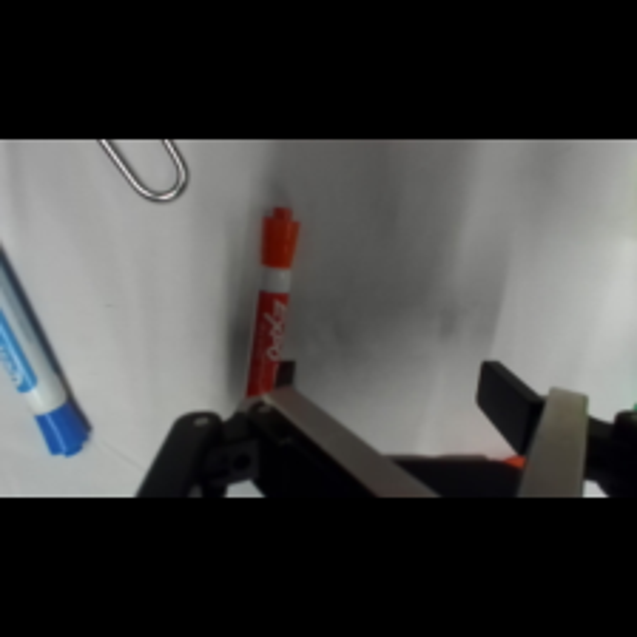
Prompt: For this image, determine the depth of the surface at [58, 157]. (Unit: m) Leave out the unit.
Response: 0.160

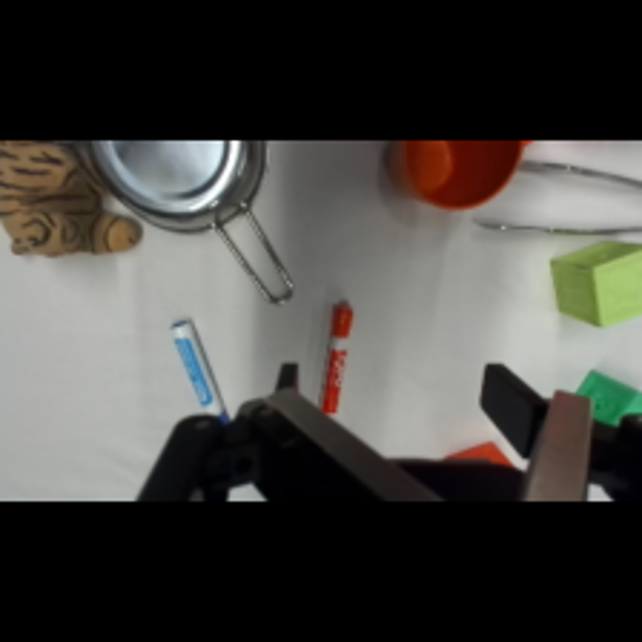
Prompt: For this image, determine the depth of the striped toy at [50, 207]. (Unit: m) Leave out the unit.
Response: 0.229

